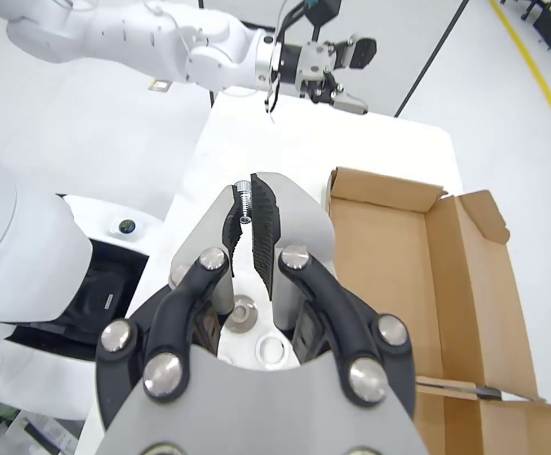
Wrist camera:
1. camera to point column 391, row 188 distance pls
0.512 m
2. How much distance separates the camera from point column 43, row 128?
1.405 m
3. Compared with point column 5, row 295, is point column 463, row 36 closer to the camera?
No
4. quick q: point column 7, row 362 farther from cam than point column 466, row 56?
No
5. I need to know if point column 405, row 40 is closer than 2 m to the camera.
Yes
6. Any idea how far point column 7, row 362 is from point column 5, row 295?
0.515 m
